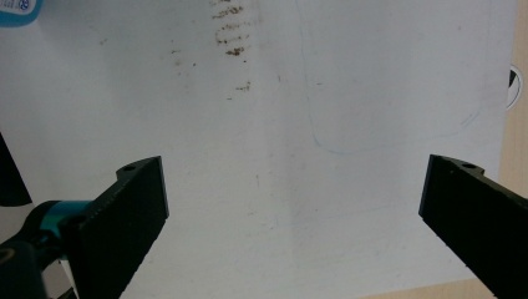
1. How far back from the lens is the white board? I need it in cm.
27.7 cm
